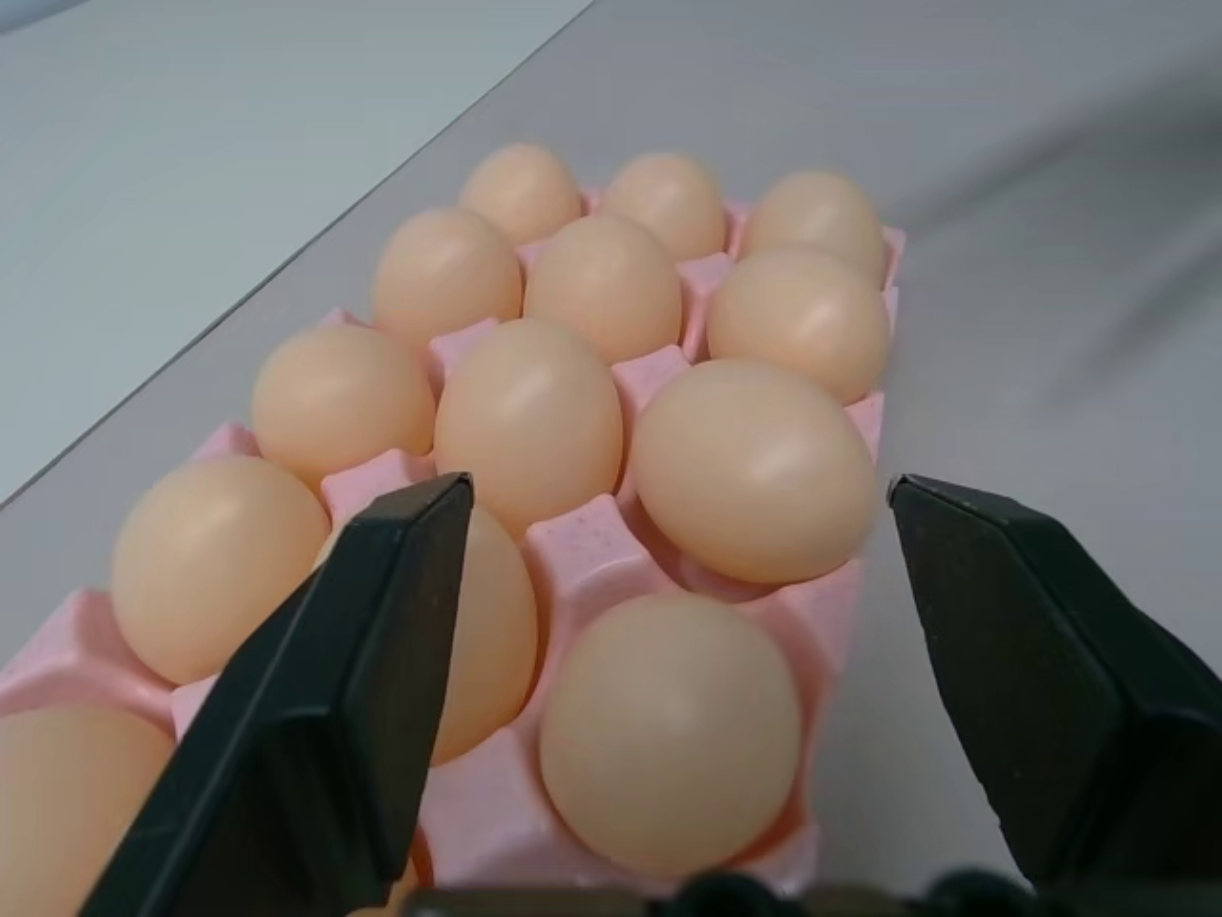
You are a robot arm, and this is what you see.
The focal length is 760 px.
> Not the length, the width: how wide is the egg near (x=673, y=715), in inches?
1.4 inches
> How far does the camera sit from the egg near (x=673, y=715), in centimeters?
10.0 centimeters
